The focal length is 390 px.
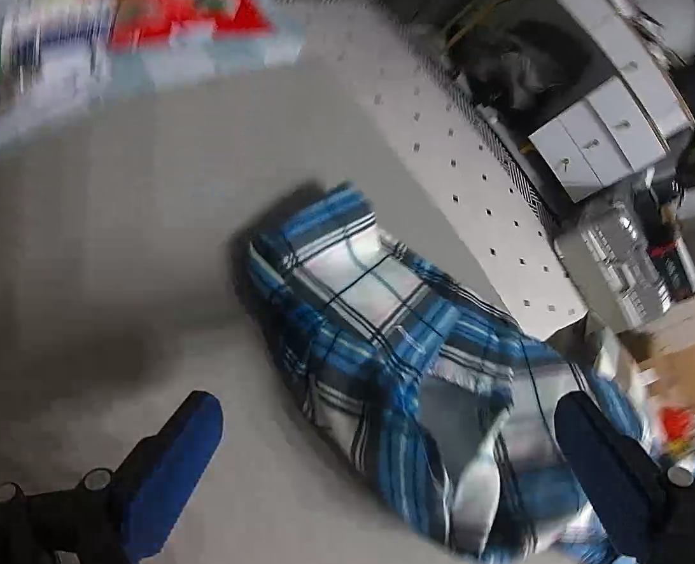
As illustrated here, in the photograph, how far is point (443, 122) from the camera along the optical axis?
116.0 cm

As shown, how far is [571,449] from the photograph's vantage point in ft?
0.270

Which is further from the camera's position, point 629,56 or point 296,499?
point 629,56

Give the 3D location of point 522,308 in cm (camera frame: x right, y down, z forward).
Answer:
(47.8, 7.4, 99.5)

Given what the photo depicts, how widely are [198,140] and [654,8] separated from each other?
1.736m

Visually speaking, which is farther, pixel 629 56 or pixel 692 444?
pixel 692 444

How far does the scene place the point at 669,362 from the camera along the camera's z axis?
121.7 centimetres

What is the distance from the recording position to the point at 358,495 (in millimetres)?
141

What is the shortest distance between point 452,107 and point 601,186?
62.9 centimetres

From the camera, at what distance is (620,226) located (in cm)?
102.3

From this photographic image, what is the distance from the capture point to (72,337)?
4.34 inches

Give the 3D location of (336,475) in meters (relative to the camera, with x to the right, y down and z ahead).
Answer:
(-0.006, 0.076, 0.141)

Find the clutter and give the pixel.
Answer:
(70, 11)

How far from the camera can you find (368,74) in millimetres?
1055

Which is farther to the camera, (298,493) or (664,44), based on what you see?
(664,44)

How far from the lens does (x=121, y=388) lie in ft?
0.374

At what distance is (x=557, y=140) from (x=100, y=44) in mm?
1424

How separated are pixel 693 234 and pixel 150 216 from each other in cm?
201.9
